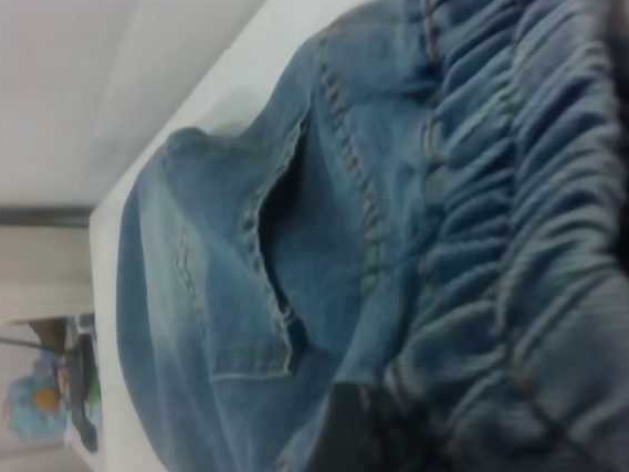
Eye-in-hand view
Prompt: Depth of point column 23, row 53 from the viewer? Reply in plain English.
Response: It's about 50.1 cm away.

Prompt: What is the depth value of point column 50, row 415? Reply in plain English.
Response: I'd estimate 273.3 cm.

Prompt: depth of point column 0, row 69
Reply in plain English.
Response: That's 52.4 cm.

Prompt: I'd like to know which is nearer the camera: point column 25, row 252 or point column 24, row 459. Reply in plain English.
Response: It looks like point column 25, row 252 is nearer.

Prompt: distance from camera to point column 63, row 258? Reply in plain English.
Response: The camera is 99.4 cm from point column 63, row 258.

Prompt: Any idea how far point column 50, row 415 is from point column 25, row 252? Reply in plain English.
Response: They're about 200.3 cm apart.

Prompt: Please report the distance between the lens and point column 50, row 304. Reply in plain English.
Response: Roughly 100.8 cm from the viewpoint.

